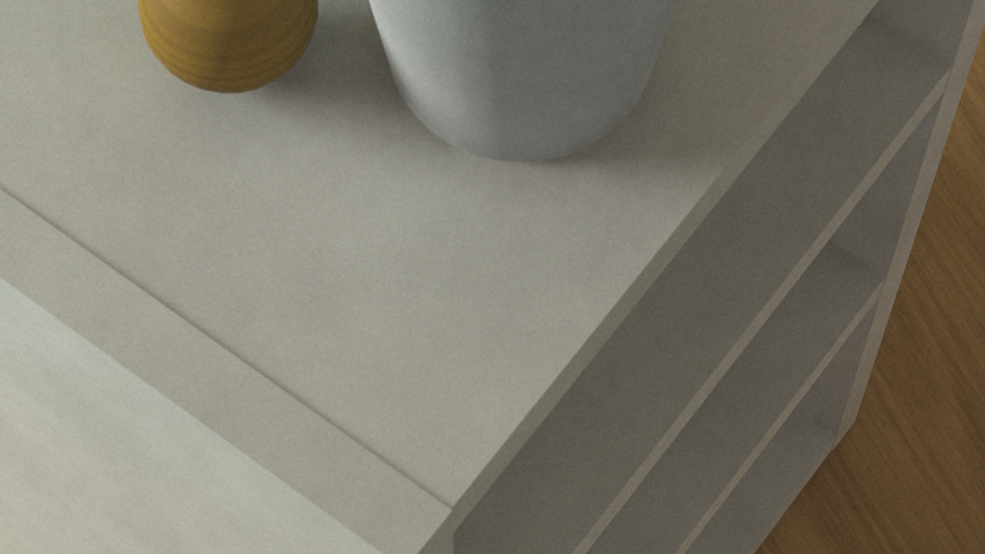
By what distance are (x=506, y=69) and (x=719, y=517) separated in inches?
19.83

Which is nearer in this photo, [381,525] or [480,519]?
[381,525]

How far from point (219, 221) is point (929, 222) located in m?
0.558

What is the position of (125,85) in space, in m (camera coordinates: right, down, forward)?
(-0.083, -0.043, 0.628)

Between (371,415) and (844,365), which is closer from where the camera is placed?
(371,415)

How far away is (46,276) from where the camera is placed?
0.608 meters

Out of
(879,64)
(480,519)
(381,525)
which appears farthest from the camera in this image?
(879,64)

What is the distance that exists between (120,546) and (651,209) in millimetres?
214

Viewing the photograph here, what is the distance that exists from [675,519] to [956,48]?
0.192 meters

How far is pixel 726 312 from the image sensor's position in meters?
0.764

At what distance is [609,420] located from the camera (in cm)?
75.1

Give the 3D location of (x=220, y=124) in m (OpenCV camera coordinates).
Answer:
(-0.061, -0.034, 0.624)

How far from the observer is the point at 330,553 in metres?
0.610

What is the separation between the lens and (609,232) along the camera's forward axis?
0.613m

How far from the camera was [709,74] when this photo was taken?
63.0 centimetres

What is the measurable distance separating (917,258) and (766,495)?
0.128m

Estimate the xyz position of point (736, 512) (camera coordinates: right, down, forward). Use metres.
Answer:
(0.092, 0.089, 1.049)

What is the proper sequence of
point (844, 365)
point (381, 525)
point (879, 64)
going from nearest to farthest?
point (381, 525), point (879, 64), point (844, 365)

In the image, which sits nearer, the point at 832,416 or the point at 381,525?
the point at 381,525

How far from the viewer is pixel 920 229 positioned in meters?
1.118

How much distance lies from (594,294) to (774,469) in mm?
462

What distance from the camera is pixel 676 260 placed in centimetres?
77.1

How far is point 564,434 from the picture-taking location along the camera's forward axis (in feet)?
2.458
